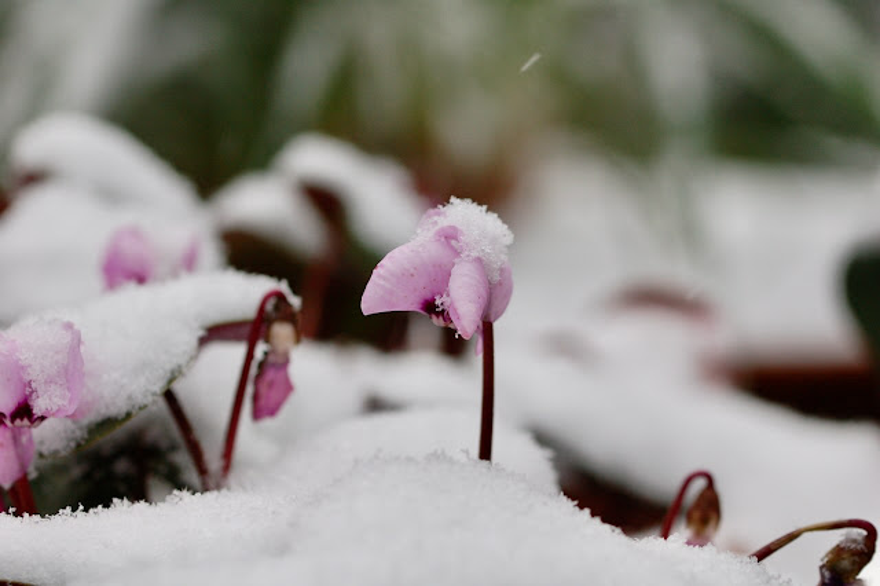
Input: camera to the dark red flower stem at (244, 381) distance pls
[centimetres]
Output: 20.6 centimetres.
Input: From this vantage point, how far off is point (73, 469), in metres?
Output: 0.217 metres.
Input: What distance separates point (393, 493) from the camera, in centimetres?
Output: 15.6 centimetres.
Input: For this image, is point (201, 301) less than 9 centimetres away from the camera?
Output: Nope.
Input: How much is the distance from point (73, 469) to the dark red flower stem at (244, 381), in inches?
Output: 1.3 inches.
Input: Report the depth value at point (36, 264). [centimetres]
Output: 30.4 centimetres.
